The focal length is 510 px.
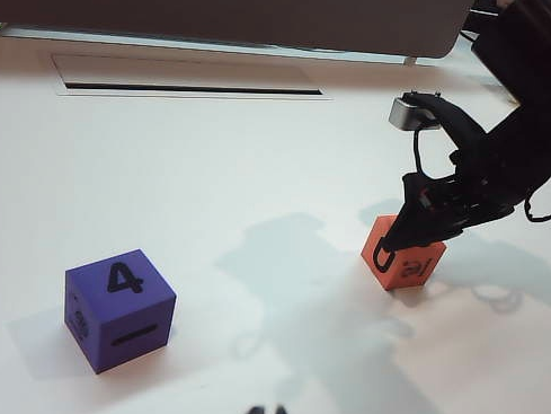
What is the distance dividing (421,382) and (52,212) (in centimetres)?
33.7

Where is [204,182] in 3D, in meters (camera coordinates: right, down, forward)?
(-0.074, -0.026, 0.542)

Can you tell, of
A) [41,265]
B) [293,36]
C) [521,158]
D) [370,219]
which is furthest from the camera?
[293,36]

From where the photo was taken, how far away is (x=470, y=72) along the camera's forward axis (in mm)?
1152

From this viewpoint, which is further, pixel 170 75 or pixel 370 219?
pixel 170 75

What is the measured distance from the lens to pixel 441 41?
1.038 metres

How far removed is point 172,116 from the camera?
0.635 metres

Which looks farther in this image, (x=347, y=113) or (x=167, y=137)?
(x=347, y=113)

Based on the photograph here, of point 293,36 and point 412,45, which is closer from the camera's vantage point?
point 293,36

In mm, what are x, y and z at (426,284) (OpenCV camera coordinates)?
(150, 77, 497)

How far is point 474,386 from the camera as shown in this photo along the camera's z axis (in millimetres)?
407

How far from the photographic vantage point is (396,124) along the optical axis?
456 millimetres

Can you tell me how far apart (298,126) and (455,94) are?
1.510ft

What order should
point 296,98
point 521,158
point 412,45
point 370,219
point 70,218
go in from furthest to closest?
point 412,45
point 296,98
point 370,219
point 70,218
point 521,158

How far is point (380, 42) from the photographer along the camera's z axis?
0.969 metres

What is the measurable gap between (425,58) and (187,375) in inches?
39.18

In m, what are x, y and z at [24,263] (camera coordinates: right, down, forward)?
(-0.187, 0.043, 0.401)

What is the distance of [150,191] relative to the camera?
0.508 metres

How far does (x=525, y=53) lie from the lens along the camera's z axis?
353mm

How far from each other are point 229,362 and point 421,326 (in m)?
0.181

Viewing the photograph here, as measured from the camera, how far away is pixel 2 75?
61.0 centimetres

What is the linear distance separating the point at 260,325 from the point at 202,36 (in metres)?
0.540

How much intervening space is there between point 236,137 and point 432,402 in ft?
1.258
